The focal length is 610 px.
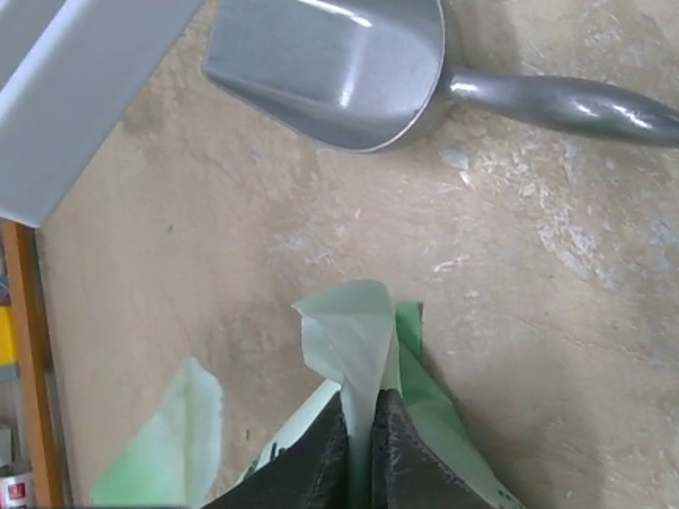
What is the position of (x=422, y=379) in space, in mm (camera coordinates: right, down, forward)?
(39, 59, 284)

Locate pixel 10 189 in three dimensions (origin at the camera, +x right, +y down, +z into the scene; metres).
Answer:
(-0.060, -0.012, 0.120)

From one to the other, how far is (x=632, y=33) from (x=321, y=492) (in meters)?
0.235

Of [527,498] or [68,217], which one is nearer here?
[527,498]

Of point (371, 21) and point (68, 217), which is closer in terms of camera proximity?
point (371, 21)

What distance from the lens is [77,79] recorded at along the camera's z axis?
0.118m

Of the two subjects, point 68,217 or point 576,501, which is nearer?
point 576,501

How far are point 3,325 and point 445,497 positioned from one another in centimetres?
43.4

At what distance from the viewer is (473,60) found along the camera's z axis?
0.280m

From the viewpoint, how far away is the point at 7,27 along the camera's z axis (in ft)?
0.395

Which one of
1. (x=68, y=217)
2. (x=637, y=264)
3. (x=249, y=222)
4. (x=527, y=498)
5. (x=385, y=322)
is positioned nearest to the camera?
(x=385, y=322)

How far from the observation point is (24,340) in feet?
1.397

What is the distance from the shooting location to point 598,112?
0.205 meters

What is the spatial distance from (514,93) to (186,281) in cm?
22.8

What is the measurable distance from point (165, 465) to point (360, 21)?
27.1 centimetres

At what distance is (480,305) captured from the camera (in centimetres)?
27.6

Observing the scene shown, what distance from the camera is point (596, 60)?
25.1cm

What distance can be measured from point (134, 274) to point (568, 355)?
0.272 metres

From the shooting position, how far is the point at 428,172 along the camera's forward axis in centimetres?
29.2

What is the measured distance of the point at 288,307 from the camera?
0.334m

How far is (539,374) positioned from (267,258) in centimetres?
16.0

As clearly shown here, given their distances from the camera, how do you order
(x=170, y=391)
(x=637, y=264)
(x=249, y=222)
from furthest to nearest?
(x=170, y=391)
(x=249, y=222)
(x=637, y=264)

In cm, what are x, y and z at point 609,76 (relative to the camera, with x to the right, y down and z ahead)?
(11.1, -7.4, 24.8)
